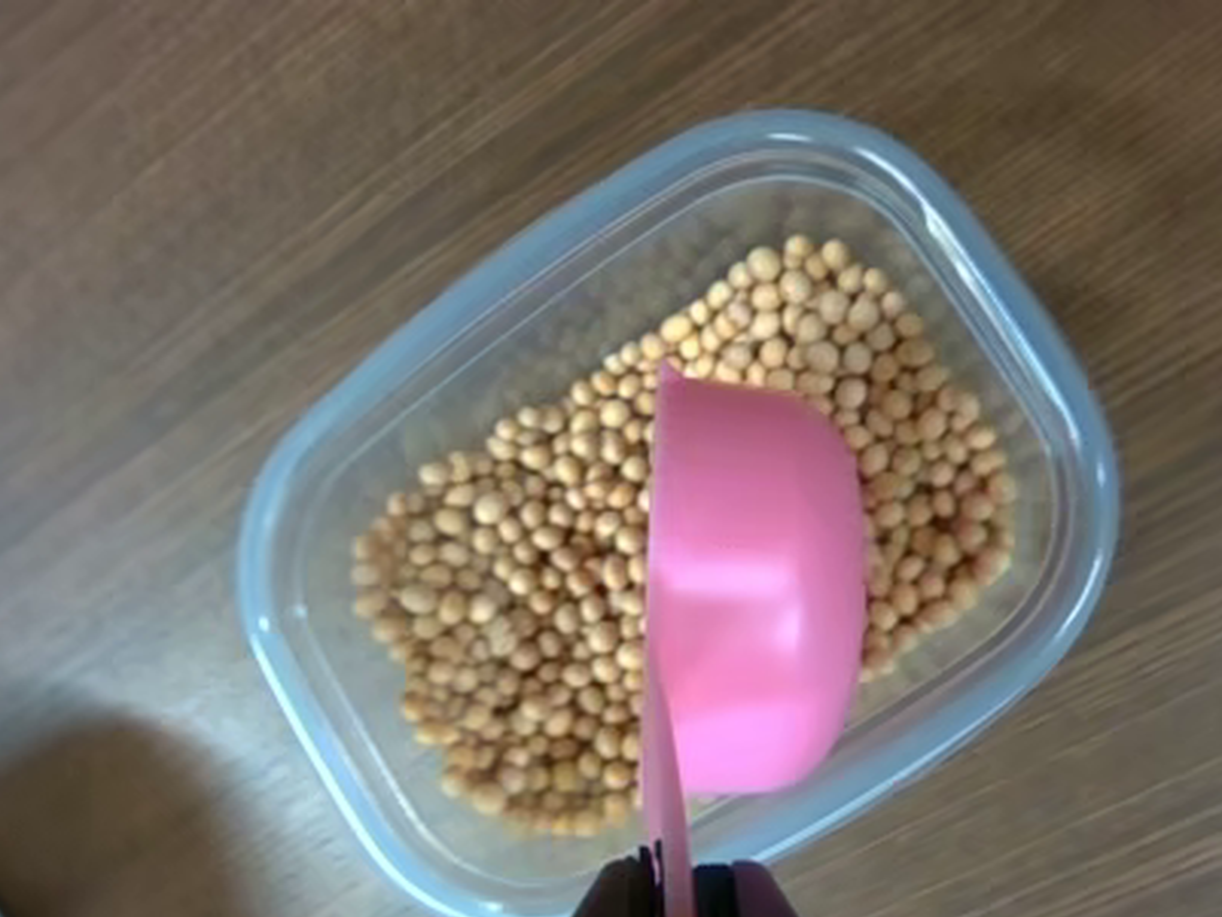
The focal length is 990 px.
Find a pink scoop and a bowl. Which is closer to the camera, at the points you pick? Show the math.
Pink scoop: pixel (754, 610), depth ≈ 13.9 cm
Bowl: pixel (763, 178), depth ≈ 17.9 cm
Comparison: 13.9 < 17.9
Closer: pink scoop
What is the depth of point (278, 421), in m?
0.277
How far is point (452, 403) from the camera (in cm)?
20.2
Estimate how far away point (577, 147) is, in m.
0.255
